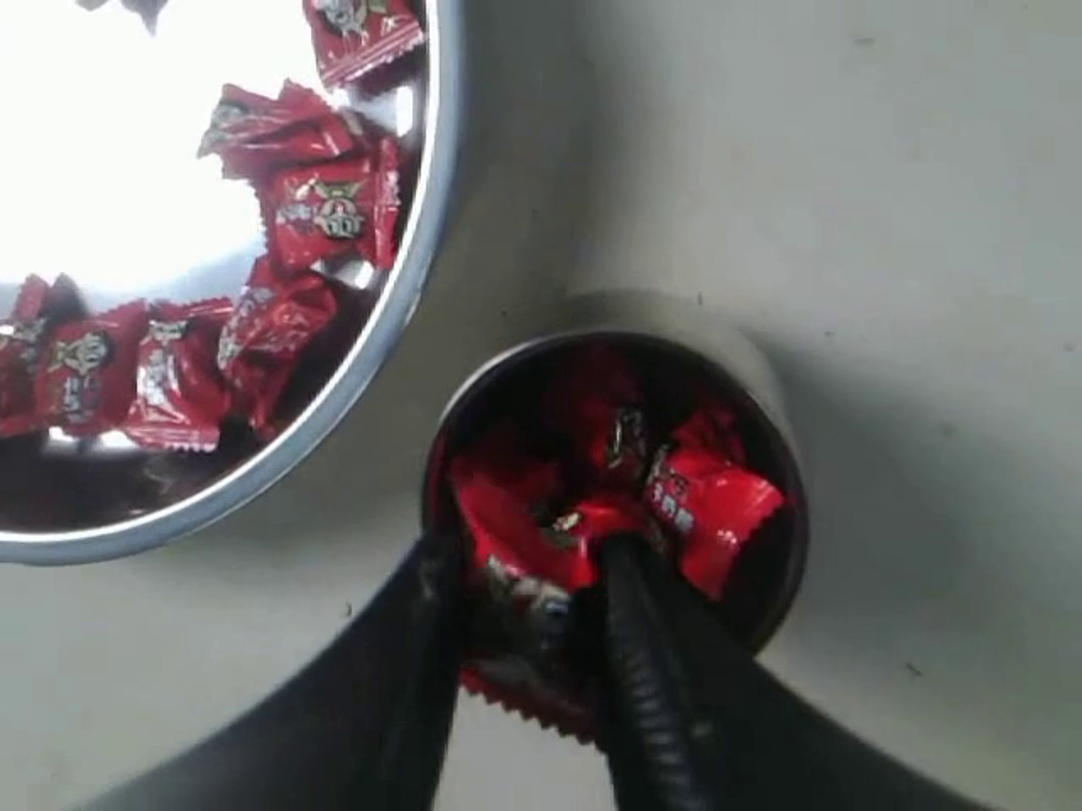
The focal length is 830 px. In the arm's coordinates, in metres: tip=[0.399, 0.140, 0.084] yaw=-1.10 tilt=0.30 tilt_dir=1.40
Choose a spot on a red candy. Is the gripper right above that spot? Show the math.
Red candy: at (523, 666)
Spot straight below the gripper: (534, 591)
Gap right in the image ≈ 0.003 m
Gap up in the image ≈ -0.004 m
Image right, in the arm's axes = (cos(yaw), sin(yaw)) = (cos(-1.10), sin(-1.10)) = (0.454, -0.891)
Image up, in the arm's axes = (-sin(yaw), cos(yaw)) = (0.891, 0.454)
Move = gap right × image right + gap up × image up = 0.003 × (0.454, -0.891) + (-0.004) × (0.891, 0.454) = (-0.002, -0.004) m
Goal = tip + move = (0.399, 0.140) + (-0.002, -0.004) = (0.397, 0.136) m
Length of the move = √((-0.002)² + (-0.004)²) = 0.004 m
Lined up (within 0.02 m)? 0.004 < 0.02, so yes
